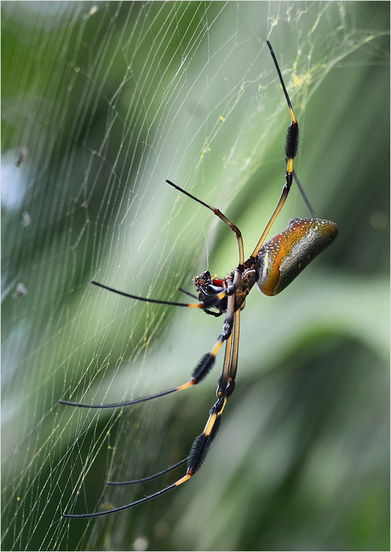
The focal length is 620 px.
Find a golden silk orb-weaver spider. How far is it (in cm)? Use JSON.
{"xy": [230, 300], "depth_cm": 13.2}
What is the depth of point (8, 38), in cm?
17.3
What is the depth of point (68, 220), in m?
0.181
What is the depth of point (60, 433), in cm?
13.0
